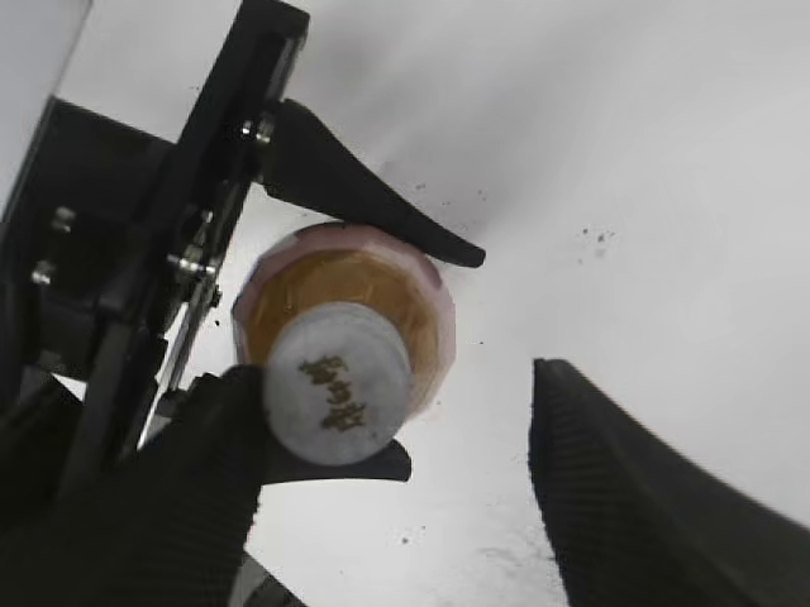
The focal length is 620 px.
Q: need width of the white-grey cap
A: 27 mm
B: 56 mm
C: 80 mm
D: 39 mm
A: A: 27 mm
Q: Judging from the image, how far is the white-grey cap located at (338, 373) from the bottle located at (344, 312), in mm?
A: 12 mm
